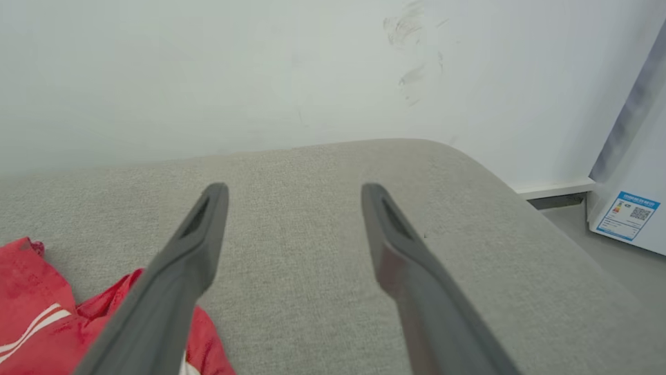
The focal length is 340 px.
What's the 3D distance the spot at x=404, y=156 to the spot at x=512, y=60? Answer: 37.8cm
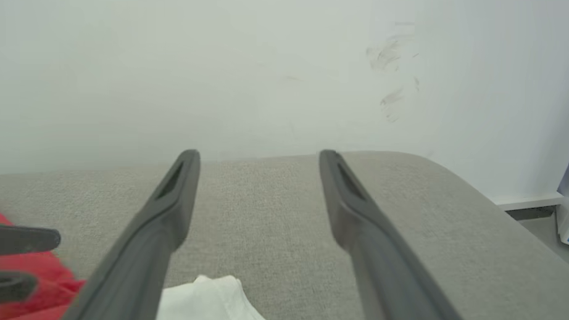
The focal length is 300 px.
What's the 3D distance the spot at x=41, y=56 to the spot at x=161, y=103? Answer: 22.0cm
